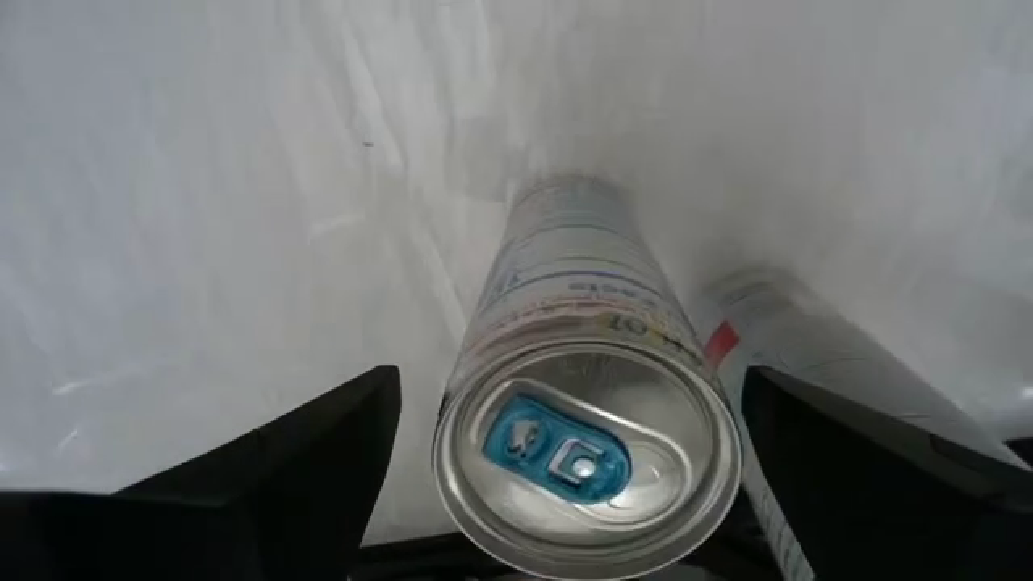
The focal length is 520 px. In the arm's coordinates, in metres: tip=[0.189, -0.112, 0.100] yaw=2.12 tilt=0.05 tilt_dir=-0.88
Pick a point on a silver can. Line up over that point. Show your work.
Silver can: at (586, 438)
Spot straight below the gripper: (569, 387)
Error right in the image ≈ 0.002 m
Error up in the image ≈ 0.005 m (as if seen from straight overhead; perspective puts the point's pixel below the landing spot)
Image right, in the arm's axes = (cos(yaw), sin(yaw)) = (cos(2.12), sin(2.12)) = (-0.522, 0.853)
Image up, in the arm's axes = (-sin(yaw), cos(yaw)) = (-0.853, -0.522)
Move = error right × image right + error up × image up = 0.002 × (-0.522, 0.853) + 0.005 × (-0.853, -0.522) = (-0.005, -0.001) m
Target = tip + move = (0.189, -0.112) + (-0.005, -0.001) = (0.184, -0.113) m
Distance to move = √((-0.005)² + (-0.001)²) = 0.005 m
Lined up before moving (within 0.02 m)? 0.005 < 0.02, so yes
